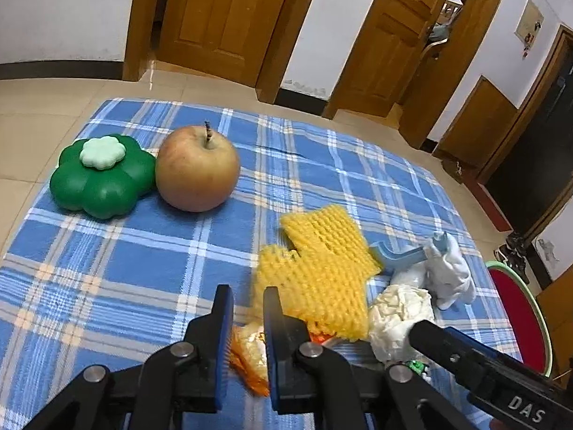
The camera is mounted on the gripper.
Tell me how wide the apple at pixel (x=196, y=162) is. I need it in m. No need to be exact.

0.07 m.

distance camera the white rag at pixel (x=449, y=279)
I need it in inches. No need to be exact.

8 in.

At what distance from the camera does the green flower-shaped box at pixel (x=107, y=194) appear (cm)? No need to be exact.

20 cm.

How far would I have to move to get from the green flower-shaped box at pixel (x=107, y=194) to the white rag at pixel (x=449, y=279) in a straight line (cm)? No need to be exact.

28 cm.

